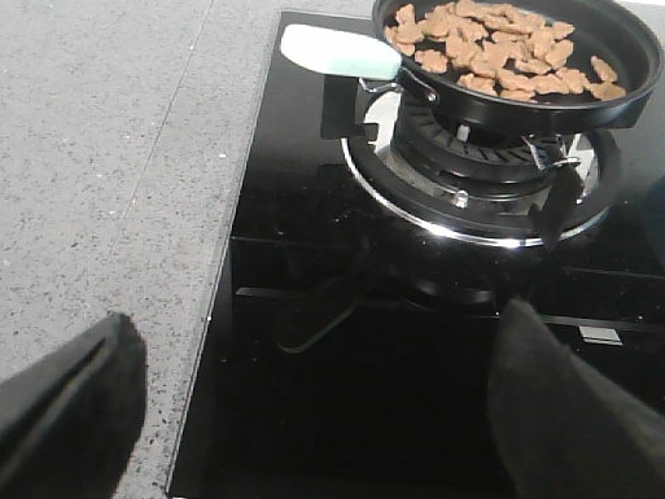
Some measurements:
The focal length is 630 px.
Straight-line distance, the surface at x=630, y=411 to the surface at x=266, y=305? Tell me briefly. Best guess: 25.2 centimetres.
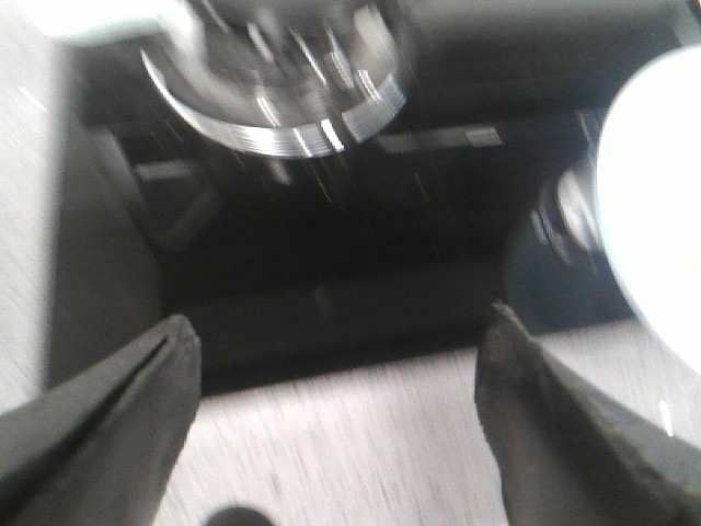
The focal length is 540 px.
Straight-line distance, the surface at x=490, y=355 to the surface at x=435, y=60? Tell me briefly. Best guess: 31.1 centimetres.
